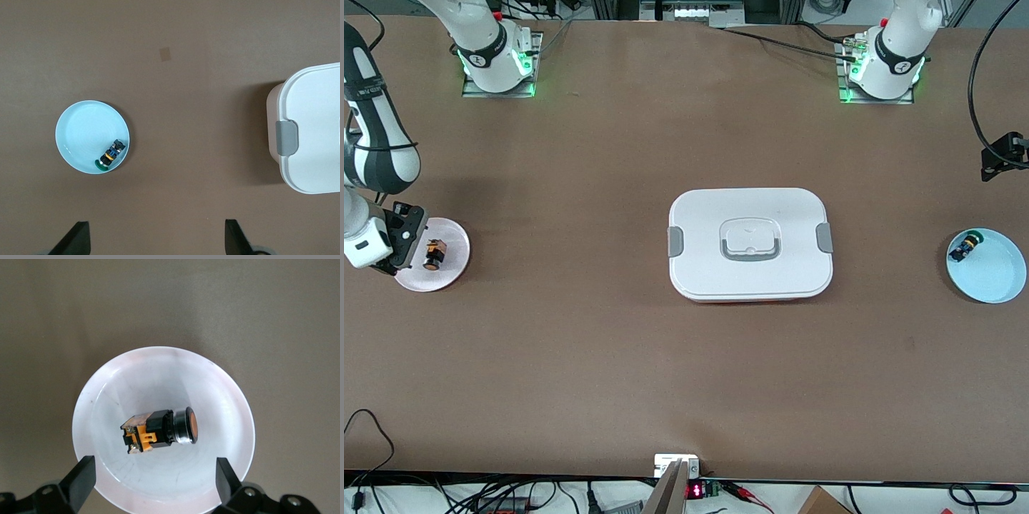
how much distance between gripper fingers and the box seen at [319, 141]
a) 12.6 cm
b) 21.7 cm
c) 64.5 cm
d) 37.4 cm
d
